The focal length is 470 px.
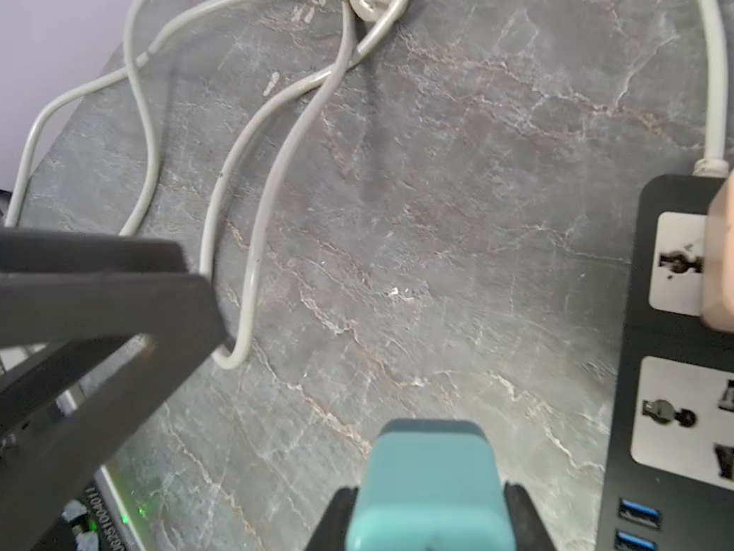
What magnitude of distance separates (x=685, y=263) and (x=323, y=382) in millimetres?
178

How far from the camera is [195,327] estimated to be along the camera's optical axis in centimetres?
10.9

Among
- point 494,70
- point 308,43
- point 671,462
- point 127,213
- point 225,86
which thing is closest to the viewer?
point 671,462

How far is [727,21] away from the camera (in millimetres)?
187

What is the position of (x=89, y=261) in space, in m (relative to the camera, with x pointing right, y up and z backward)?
(-0.074, 0.004, -0.138)

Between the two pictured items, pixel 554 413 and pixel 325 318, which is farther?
pixel 325 318

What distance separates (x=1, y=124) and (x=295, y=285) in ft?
1.156

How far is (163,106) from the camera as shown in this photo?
1.201 feet

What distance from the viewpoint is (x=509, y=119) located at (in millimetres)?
231

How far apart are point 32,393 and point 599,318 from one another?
0.646 feet

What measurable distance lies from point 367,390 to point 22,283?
0.577 feet

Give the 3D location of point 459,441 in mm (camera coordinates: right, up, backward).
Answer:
(19, -31, -97)

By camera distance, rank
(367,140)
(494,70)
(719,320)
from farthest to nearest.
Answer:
(367,140)
(494,70)
(719,320)

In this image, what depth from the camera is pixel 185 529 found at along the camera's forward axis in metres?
0.290

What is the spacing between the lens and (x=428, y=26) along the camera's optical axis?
263 mm

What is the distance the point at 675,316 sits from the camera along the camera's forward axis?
0.157m

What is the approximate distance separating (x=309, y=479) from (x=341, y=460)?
2.1cm

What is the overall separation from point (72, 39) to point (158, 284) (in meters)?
0.438

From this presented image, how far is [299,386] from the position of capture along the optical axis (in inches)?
10.52

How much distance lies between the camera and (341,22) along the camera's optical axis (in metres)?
0.296

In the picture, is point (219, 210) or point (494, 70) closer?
point (494, 70)

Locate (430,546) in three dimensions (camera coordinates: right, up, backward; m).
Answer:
(0.010, -0.037, -0.073)

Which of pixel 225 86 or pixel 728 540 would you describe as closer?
pixel 728 540
